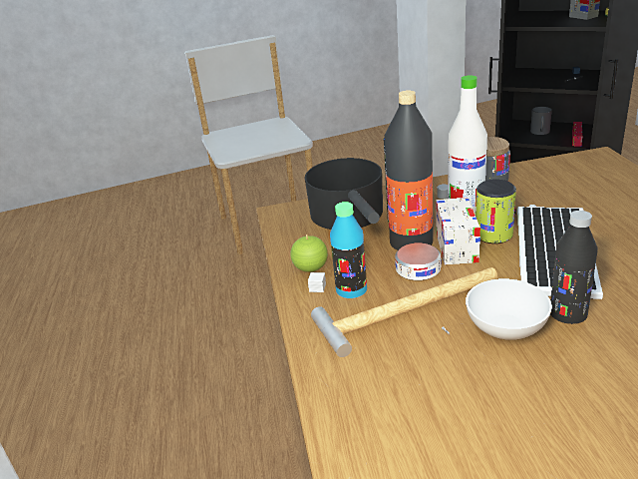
(1) Based on this photo, what's the distance between the can near 418,261 and the bottle near 574,270?
[A] 837 mm
[B] 164 mm
[C] 282 mm
[D] 486 mm
Solution: C
(2) Tell me the distance between the camera and the bottle near 574,270.
[A] 555 mm
[B] 955 mm
[C] 323 mm
[D] 188 mm
Solution: B
(3) Which is nearest the camera out of the spot at 507,166 and the spot at 321,293?
[A] the spot at 321,293
[B] the spot at 507,166
Solution: A
(4) Of the can near 418,261 and the spot at 219,446, which has the smaller depth?
[A] the can near 418,261
[B] the spot at 219,446
Solution: A
(5) Estimate depth: the spot at 338,279.
[A] 2042 mm
[B] 1117 mm
Solution: B
(6) dist the spot at 500,201 to the spot at 338,279?
[A] 348 mm
[B] 910 mm
[C] 215 mm
[D] 563 mm
Solution: A
(7) What depth does the camera see the spot at 500,201 at?
[A] 826 mm
[B] 579 mm
[C] 1178 mm
Solution: C
(8) So how far away from us is the spot at 342,208 in this picture?
[A] 1057 mm
[B] 2100 mm
Solution: A
